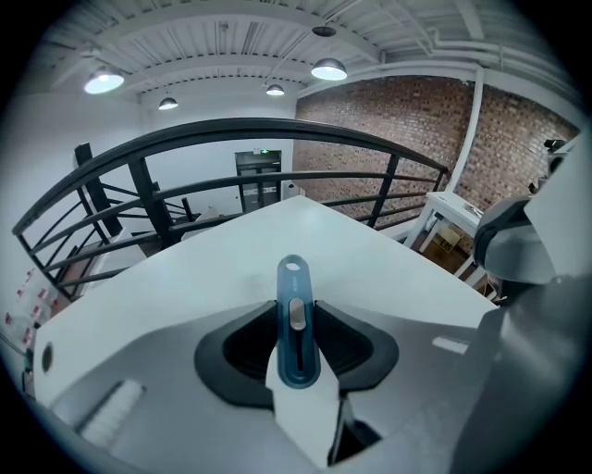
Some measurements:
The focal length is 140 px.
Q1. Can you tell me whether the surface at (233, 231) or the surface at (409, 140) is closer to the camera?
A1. The surface at (233, 231)

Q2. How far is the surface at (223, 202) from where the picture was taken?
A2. 5.64 m

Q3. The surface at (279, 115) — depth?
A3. 4.67 m

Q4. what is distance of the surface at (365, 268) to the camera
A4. 0.21 m

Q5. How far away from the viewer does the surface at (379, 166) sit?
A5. 2.57 m

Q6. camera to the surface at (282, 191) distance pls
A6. 7.20 m

